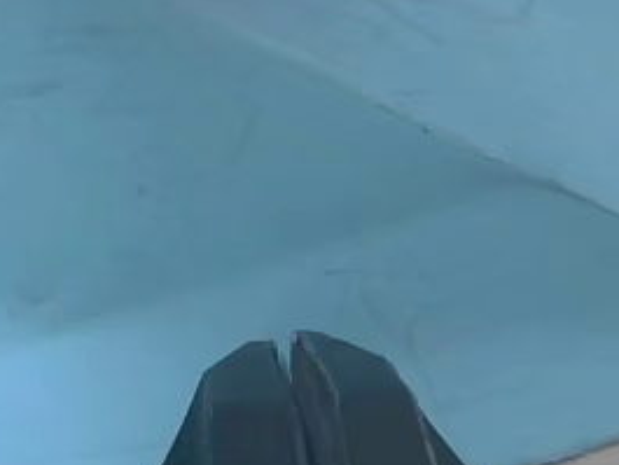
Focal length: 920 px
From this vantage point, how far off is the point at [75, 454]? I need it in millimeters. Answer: 97 millimeters.
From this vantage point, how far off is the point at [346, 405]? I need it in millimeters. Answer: 75 millimeters.
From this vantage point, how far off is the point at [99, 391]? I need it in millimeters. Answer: 103 millimeters.
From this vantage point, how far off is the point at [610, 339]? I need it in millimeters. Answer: 105 millimeters.
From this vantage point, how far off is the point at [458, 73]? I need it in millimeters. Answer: 118 millimeters.
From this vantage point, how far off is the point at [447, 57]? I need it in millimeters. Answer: 119 millimeters.
